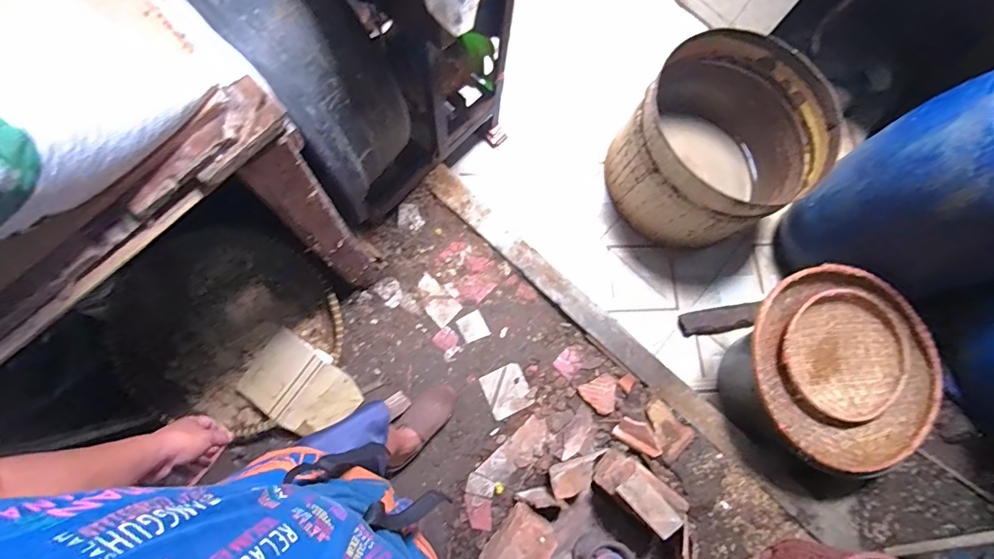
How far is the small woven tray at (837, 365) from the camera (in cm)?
131.0
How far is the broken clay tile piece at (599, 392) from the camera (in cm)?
136.2
